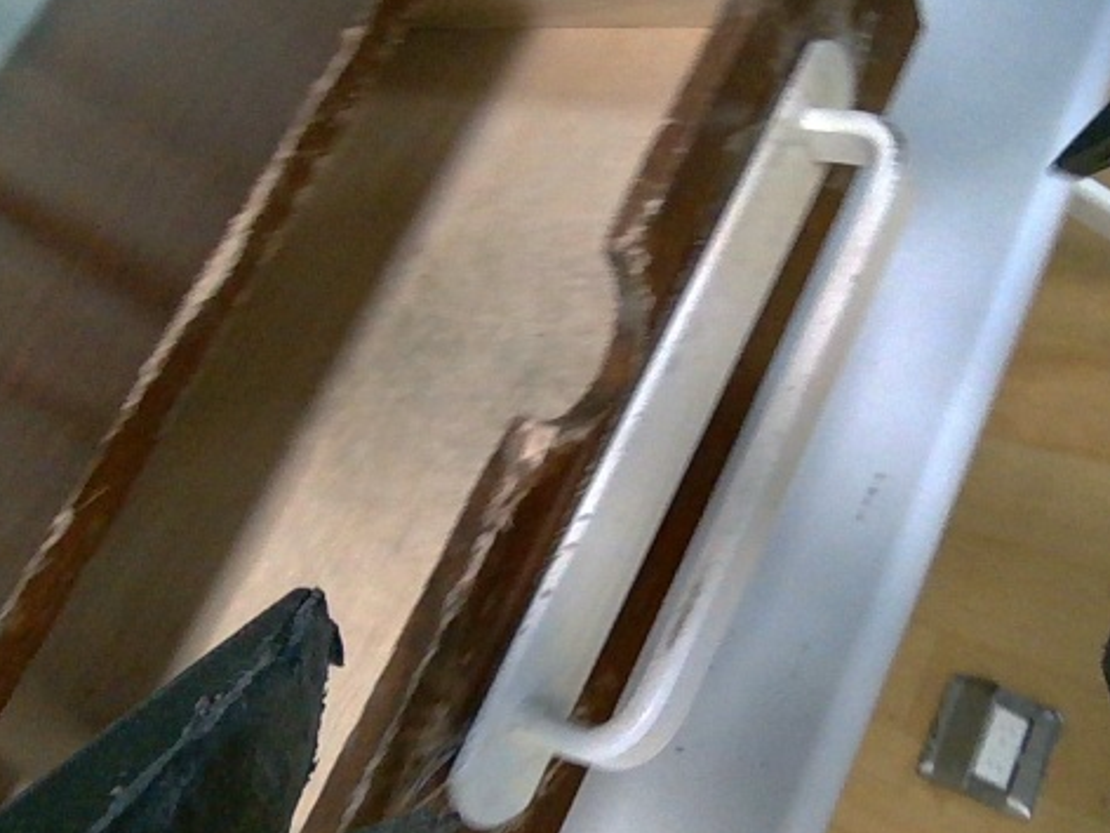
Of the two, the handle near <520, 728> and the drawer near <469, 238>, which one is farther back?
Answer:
The drawer.
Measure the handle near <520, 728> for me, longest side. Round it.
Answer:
Approximately 16 cm.
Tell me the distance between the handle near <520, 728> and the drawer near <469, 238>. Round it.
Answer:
Approximately 19 cm.
